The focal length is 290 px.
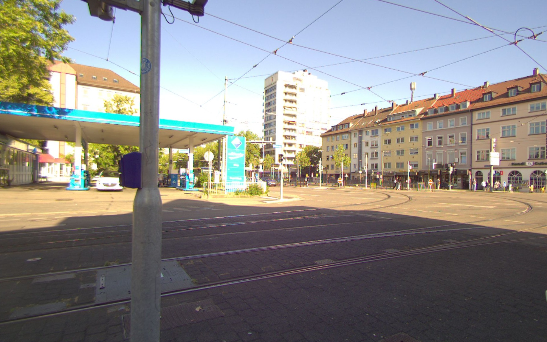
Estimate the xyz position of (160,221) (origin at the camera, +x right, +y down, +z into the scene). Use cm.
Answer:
(-323, 137, 837)

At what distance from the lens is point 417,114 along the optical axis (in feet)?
209

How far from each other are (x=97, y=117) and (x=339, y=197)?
16.7 m

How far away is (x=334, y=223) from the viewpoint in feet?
27.1

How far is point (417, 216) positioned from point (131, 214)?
32.9 ft

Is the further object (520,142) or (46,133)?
(520,142)

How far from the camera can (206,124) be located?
23.2 meters

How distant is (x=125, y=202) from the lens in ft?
46.2

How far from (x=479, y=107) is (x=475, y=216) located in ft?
178

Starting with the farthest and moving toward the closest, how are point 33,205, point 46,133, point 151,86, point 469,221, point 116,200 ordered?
1. point 46,133
2. point 116,200
3. point 33,205
4. point 469,221
5. point 151,86

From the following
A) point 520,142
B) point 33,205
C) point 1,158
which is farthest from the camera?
point 520,142

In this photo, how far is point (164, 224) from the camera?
7.92 metres

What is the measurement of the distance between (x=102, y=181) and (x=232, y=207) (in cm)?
1327

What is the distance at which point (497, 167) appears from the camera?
50.6 metres

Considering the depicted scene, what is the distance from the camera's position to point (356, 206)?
13142 millimetres

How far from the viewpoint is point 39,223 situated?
7881 mm

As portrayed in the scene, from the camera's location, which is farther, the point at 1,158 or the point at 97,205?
the point at 1,158

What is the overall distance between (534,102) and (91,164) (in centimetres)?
7641

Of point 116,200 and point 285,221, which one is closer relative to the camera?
point 285,221

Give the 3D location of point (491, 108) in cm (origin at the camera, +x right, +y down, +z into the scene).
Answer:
(3857, -1052, 5169)

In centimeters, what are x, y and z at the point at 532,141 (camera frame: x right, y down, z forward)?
(4134, -446, 4657)

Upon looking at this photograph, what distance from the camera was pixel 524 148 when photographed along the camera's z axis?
47.5 m

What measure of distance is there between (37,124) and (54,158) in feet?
93.1
